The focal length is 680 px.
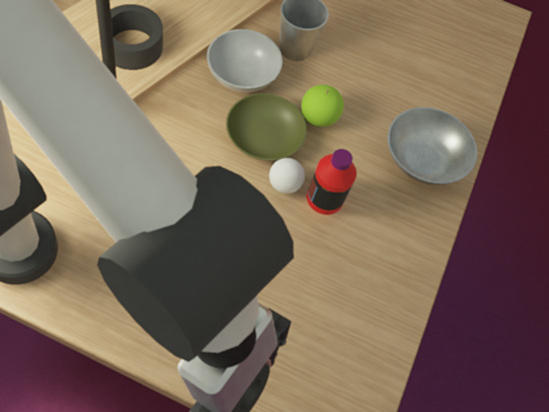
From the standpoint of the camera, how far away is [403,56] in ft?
4.228

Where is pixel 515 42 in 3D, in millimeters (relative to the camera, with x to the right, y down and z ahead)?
(470, -319, 1348)

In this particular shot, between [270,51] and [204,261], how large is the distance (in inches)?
34.65

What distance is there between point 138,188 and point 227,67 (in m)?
0.849

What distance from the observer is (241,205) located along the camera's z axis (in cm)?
40.7

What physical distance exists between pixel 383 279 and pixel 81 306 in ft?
1.502

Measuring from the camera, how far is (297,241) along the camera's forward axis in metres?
1.070

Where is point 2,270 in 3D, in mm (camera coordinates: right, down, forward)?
(-383, 91, 940)

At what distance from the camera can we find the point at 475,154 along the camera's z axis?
44.87 inches

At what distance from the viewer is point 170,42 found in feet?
3.950

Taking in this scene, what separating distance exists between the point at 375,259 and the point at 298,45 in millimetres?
405

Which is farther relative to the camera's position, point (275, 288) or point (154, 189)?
point (275, 288)

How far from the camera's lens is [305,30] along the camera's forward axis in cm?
116.0

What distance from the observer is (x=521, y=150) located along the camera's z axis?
234.9cm

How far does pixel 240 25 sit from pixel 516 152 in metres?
1.404

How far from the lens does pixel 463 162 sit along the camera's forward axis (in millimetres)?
1156

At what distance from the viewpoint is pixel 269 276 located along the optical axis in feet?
1.393

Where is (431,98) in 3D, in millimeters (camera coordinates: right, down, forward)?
(285, -195, 1249)

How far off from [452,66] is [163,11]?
548 mm

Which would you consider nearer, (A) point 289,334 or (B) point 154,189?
(B) point 154,189
